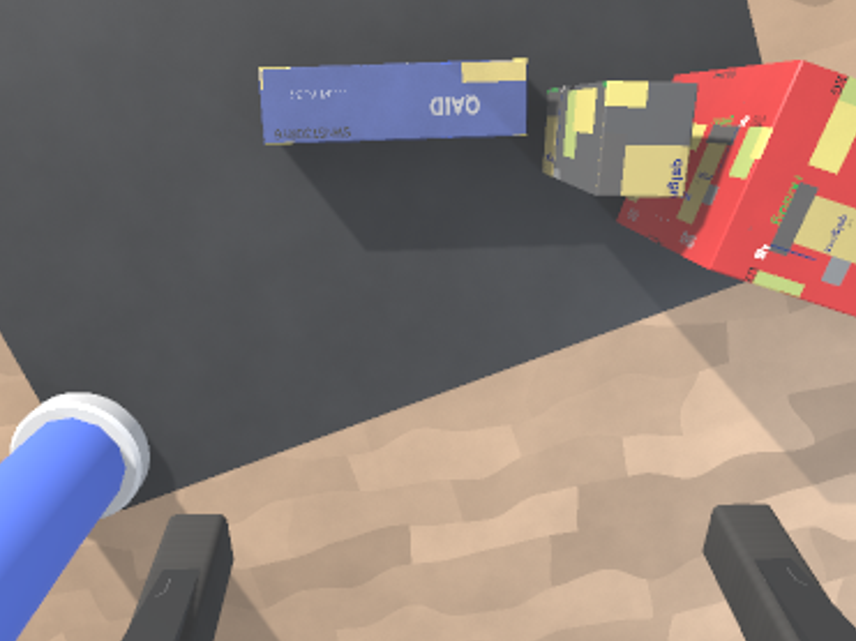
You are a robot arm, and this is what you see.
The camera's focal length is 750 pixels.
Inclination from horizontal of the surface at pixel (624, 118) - 0°
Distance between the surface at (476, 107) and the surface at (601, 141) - 100 mm
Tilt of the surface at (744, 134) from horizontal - 90°
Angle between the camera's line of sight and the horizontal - 74°
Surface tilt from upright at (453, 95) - 90°
